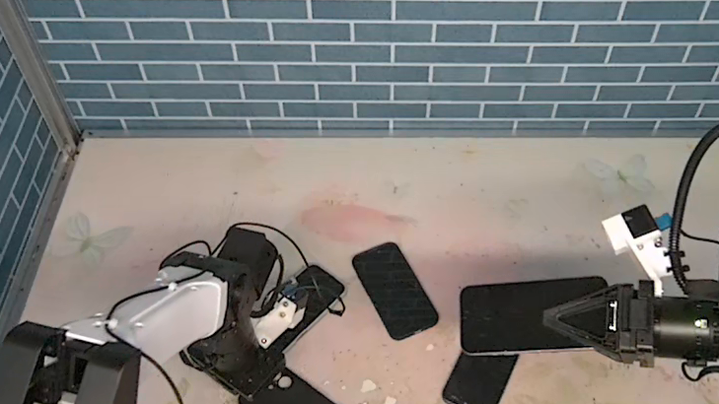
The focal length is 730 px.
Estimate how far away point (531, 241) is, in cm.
110.0
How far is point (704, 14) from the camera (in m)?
1.09
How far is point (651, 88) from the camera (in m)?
1.20
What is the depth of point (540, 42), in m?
1.13
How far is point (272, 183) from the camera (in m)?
1.17
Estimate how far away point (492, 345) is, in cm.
71.4
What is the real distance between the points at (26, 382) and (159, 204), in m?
0.68
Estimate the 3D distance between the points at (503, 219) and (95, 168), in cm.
67.7
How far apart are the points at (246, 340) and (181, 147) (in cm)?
54.3
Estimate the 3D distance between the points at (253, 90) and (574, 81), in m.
0.53
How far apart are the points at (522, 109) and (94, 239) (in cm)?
71.9
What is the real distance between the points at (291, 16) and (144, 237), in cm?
40.1
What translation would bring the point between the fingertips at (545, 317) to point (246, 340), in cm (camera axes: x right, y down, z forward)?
-30.8, 3.8, 8.4
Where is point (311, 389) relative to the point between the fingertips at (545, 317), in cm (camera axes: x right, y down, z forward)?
-25.2, 12.7, 21.7
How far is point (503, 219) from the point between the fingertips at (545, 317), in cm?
43.1
